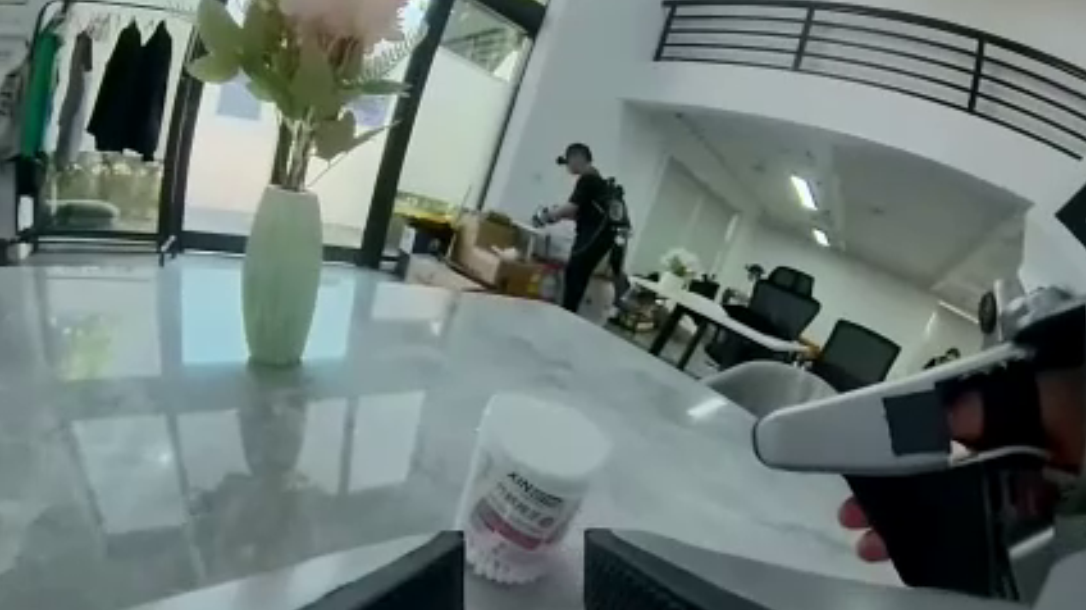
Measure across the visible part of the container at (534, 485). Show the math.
Physical span ≈ 4.8 cm
Edge pixels: (471, 464), (577, 516)
Span in the image = sqrt((577 - 471)^2 + (516 - 464)^2) = 118 px
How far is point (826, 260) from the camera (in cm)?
554.7
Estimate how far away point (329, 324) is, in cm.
35.2
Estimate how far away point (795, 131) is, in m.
2.725
